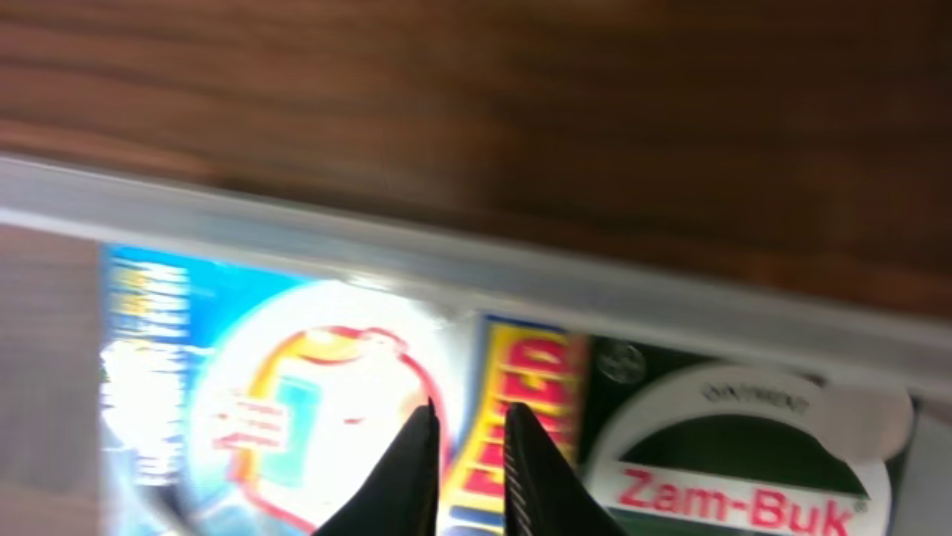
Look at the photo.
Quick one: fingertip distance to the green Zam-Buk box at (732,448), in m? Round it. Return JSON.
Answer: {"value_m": 0.08}
